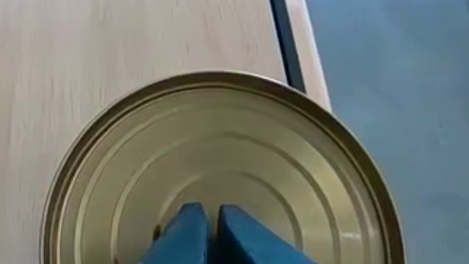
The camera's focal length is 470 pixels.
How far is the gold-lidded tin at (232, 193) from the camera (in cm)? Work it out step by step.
True size ≈ 8.3 cm
Endpoints: (47, 203), (385, 185)
Size in pixels = √((385 - 47)² + (203 - 185)²) = 338 px
Depth = focal length · true size / size in pixels = 470 · 8.3 / 338 = 11.5 cm
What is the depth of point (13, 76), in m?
0.195
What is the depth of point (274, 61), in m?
0.218
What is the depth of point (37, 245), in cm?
17.6
